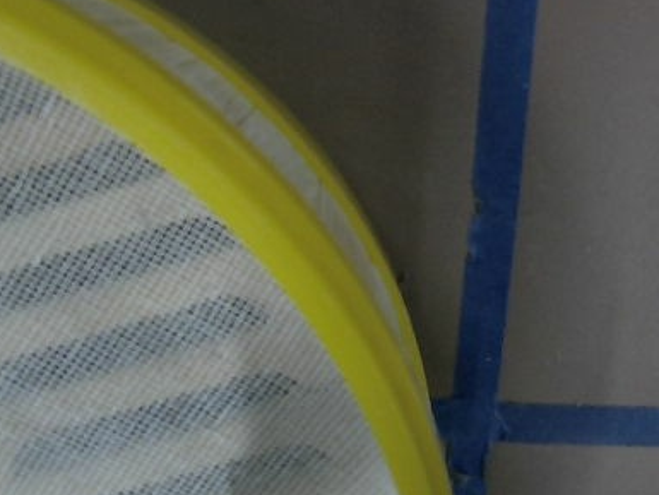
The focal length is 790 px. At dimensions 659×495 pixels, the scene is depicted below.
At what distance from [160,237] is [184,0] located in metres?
0.049

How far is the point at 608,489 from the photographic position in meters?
0.180

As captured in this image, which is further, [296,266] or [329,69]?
[329,69]

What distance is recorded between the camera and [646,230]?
6.40 inches

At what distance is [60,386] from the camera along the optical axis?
149 mm

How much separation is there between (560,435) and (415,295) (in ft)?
0.155

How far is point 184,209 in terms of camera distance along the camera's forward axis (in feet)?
0.442

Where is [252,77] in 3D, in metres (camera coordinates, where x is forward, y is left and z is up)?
(0.156, 0.015, 0.033)

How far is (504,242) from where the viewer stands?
16.4cm

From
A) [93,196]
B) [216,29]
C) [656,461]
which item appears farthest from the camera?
[656,461]

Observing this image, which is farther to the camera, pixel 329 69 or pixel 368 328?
pixel 329 69

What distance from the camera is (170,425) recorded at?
0.150 m

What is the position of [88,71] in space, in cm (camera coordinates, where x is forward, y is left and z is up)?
(9.7, 2.9, 2.1)

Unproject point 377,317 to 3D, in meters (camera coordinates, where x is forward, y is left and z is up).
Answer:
(0.107, -0.007, -0.010)

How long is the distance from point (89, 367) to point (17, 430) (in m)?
0.020

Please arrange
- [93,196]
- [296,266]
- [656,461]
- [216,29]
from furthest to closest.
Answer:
[656,461] → [216,29] → [93,196] → [296,266]

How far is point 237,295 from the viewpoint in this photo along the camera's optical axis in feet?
0.455

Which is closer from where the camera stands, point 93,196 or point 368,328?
point 368,328

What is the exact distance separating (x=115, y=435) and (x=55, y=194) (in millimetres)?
47

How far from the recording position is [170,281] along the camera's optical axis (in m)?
0.140

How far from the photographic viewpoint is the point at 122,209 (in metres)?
0.136
